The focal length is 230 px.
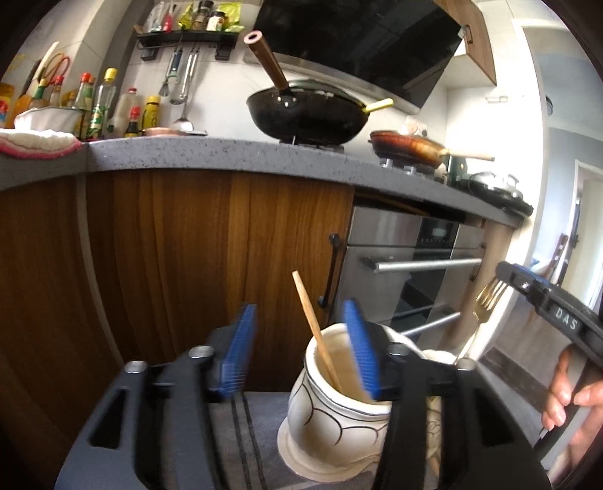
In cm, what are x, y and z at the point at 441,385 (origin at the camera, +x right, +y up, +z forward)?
(5.0, -4.8, 6.1)

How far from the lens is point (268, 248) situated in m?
0.382

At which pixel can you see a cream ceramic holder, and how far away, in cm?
(339, 411), 10.5 cm

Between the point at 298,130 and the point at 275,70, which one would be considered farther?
the point at 298,130

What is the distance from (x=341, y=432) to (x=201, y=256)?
0.317 meters

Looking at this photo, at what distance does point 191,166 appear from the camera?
270mm

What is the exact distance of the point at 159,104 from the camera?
60.1 centimetres

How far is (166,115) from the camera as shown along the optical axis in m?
0.644

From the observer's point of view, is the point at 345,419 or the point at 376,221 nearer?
the point at 345,419

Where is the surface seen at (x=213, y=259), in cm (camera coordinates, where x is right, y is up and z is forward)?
(-14.2, -1.7, 35.5)

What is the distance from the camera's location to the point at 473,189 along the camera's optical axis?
0.736 m

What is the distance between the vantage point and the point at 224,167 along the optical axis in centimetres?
28.7

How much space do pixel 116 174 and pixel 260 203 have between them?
238mm

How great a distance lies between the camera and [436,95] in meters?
1.018

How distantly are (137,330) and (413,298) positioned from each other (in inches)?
26.50

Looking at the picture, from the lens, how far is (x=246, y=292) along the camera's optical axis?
1.300ft

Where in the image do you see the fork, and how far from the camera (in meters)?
(486, 301), 0.179 meters

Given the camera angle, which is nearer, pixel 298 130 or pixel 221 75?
pixel 298 130

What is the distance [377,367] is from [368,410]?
50 millimetres

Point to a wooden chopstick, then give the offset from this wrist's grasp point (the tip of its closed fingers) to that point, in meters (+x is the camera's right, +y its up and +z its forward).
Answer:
(314, 332), offset (0.009, -0.018, 0.010)
